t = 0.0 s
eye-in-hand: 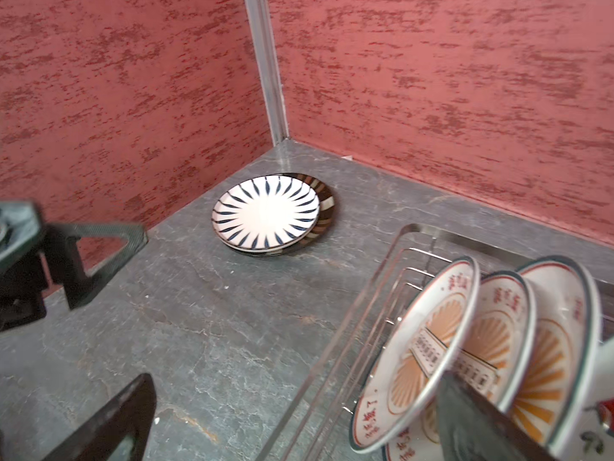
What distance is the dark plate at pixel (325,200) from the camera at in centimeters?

54.7

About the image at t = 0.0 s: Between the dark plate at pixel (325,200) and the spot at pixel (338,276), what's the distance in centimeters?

15.7

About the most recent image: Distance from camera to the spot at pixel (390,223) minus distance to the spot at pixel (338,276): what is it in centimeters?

6.7

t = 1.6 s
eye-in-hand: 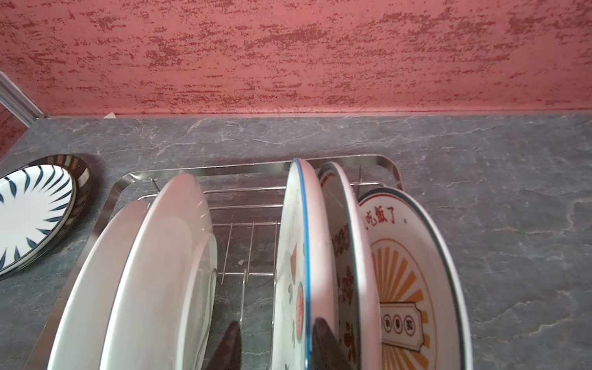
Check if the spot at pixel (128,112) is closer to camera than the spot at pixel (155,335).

no

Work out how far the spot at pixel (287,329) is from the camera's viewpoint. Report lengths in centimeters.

19.1

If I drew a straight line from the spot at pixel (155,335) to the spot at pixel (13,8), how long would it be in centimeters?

60.6

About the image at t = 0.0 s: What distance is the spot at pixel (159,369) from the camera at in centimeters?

37.6

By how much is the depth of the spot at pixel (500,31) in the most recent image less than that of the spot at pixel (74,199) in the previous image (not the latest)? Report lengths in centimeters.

14.0

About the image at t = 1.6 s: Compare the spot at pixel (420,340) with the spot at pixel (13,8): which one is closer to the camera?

spot at pixel (420,340)

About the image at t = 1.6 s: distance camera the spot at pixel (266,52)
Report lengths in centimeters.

42.2

